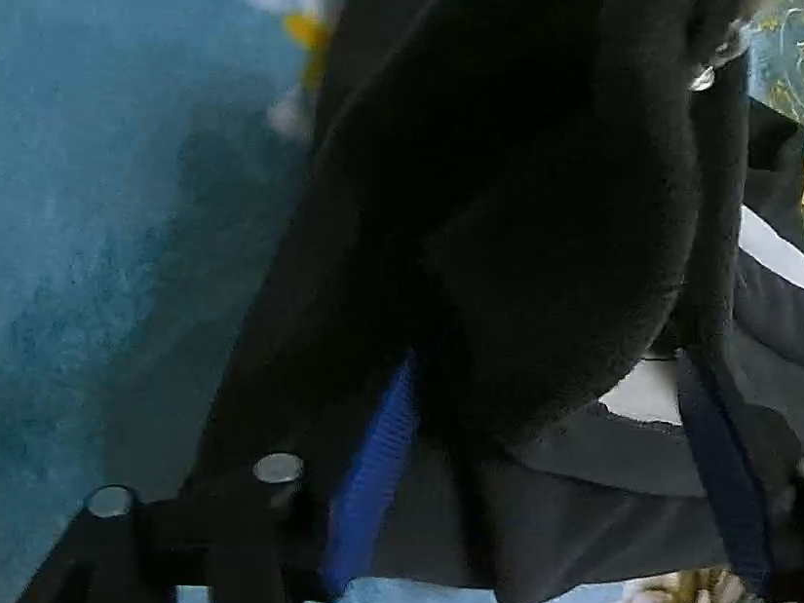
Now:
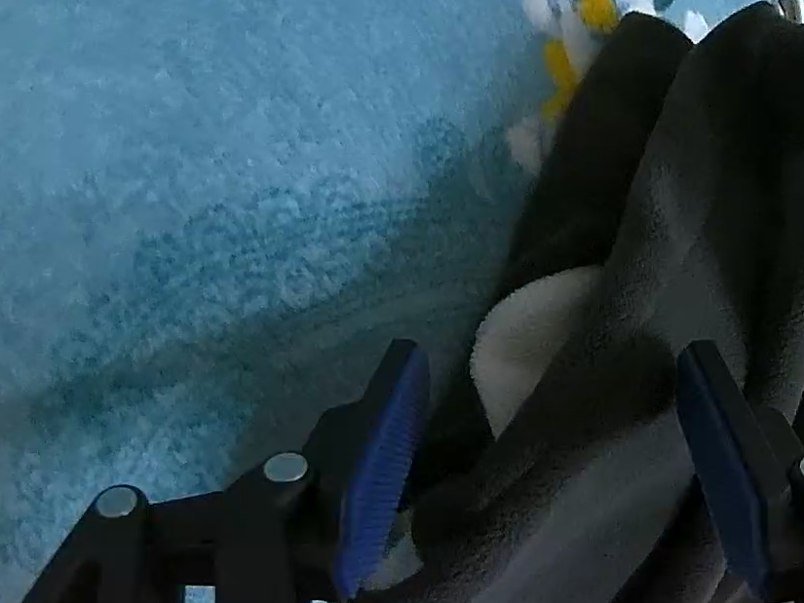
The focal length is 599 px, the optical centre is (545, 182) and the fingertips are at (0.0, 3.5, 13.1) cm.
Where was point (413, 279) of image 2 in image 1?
[219, 280]
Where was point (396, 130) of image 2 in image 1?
[159, 163]
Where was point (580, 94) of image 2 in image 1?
[333, 52]
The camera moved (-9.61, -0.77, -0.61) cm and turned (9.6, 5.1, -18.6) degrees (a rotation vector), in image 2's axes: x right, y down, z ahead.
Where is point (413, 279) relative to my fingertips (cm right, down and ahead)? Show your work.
In image 1: (219, 280)
Lens distortion: too large to triangulate
Depth by eye: about 17.1 cm
Right of the camera = (x - centre x) * depth / focal length = (413 - 545) * 17.1 / 599 = -3.8 cm
Down from the camera = (y - centre y) * depth / focal length = (279 - 182) * 17.1 / 599 = 2.8 cm
Offset = (right, down, depth) - fingertips = (-3.8, 2.8, 17.1) - (0.0, 3.5, 13.1) = (-3.8, -0.7, 4.0) cm
Between the fingers? no
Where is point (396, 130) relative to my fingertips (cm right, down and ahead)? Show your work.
In image 1: (159, 163)
Lens distortion: too large to triangulate
Depth by eye: about 16.5 cm
Right of the camera = (x - centre x) * depth / focal length = (396 - 545) * 16.5 / 599 = -4.1 cm
Down from the camera = (y - centre y) * depth / focal length = (130 - 182) * 16.5 / 599 = -1.4 cm
Offset = (right, down, depth) - fingertips = (-4.1, -1.4, 16.5) - (0.0, 3.5, 13.1) = (-4.1, -4.9, 3.4) cm
Between the fingers? no
